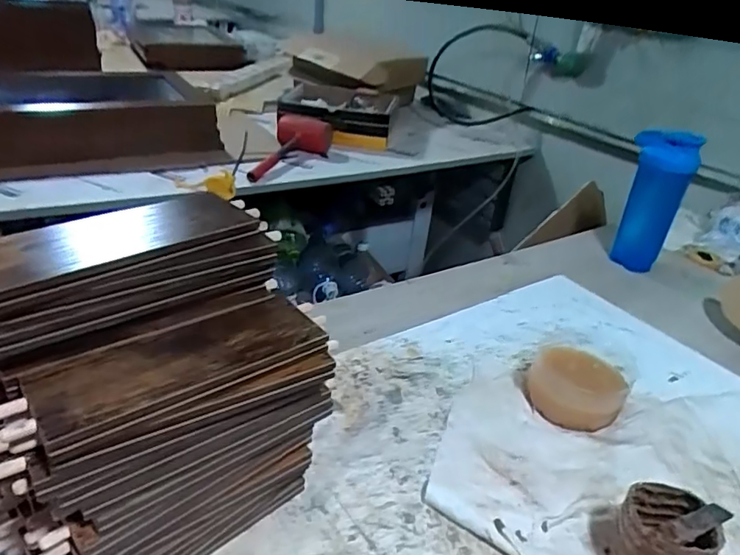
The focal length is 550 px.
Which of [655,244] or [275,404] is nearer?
[275,404]

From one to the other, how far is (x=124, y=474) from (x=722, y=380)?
27.27 inches

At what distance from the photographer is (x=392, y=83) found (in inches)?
62.70

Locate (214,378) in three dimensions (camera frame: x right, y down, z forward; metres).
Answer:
(-0.099, 0.064, 0.347)

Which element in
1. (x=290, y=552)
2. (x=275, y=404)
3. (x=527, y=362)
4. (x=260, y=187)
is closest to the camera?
(x=275, y=404)

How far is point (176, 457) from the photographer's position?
359 mm

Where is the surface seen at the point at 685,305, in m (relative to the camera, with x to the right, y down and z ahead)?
(0.523, 0.047, 0.907)

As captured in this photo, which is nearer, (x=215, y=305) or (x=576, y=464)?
(x=215, y=305)

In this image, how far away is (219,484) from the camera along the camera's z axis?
40.3 cm

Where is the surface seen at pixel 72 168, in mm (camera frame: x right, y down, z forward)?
(-677, -247, 1247)

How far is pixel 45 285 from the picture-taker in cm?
31.7

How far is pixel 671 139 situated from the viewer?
32.31 inches

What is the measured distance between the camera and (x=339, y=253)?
5.576 ft

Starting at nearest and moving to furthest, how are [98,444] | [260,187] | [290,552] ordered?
[98,444]
[290,552]
[260,187]

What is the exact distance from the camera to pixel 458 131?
65.56 inches

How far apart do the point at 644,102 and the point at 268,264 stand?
1264mm

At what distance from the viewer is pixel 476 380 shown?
66.2 centimetres

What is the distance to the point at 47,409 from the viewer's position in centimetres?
30.7

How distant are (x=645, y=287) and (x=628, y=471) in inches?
19.50

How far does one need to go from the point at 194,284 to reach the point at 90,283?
70 millimetres

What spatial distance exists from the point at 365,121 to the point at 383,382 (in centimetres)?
101.1

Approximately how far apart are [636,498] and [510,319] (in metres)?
0.340
